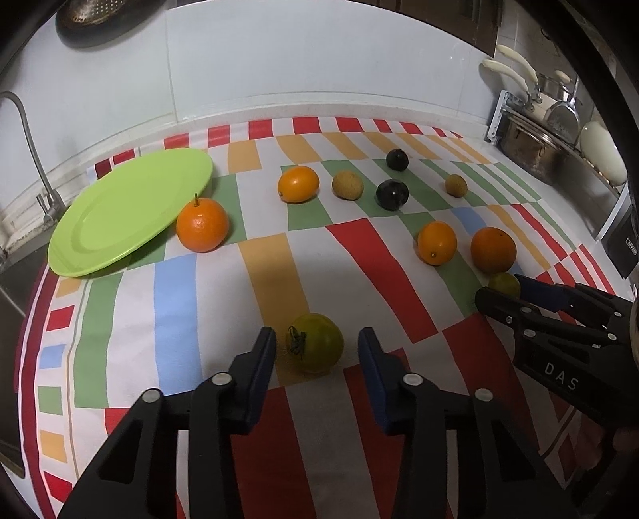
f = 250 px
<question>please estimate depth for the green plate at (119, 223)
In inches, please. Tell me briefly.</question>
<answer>The green plate at (119, 223) appears at a camera distance of 7.3in.</answer>
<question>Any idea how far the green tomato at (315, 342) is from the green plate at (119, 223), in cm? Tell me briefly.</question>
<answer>Between the green tomato at (315, 342) and the green plate at (119, 223), the distance is 22.7cm.</answer>
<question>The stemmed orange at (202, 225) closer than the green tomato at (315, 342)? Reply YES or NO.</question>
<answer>NO.</answer>
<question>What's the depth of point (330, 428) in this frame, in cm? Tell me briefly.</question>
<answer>The distance from the camera to point (330, 428) is 10.2cm.</answer>
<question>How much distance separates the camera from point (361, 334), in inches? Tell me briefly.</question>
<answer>The distance between the lens and point (361, 334) is 4.2in.</answer>
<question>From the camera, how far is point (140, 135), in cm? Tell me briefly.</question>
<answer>Relative to the camera, point (140, 135) sits at a depth of 26.6cm.</answer>
